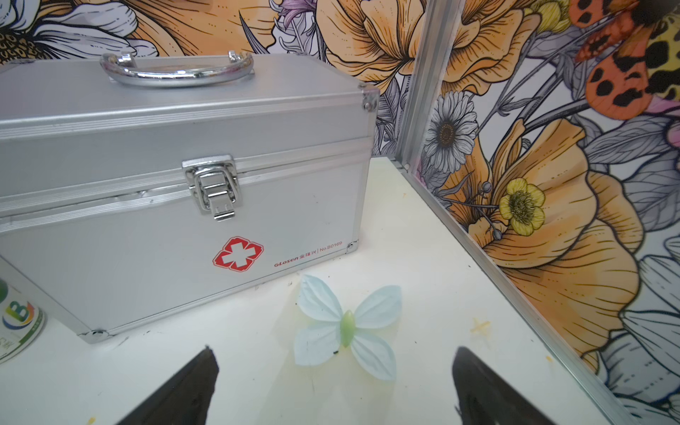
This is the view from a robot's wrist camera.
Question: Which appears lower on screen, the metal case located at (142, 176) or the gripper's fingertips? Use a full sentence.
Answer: In the image, the gripper's fingertips appear lower than the metal case located at (142, 176).

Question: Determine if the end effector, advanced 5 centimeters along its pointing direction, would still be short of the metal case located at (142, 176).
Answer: Yep

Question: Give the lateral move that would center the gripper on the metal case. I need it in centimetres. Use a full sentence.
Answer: The TCP must translate sideways to align with the metal case, by 11.5 centimeters to the left.

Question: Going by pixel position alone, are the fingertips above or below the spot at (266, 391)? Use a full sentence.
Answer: In the picture, the fingertips are above the spot at (266, 391).

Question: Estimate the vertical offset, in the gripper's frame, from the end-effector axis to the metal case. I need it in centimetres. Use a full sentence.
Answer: The up/down offset of the metal case from the tool axis, in the gripper frame, is 4.7 centimeters up.

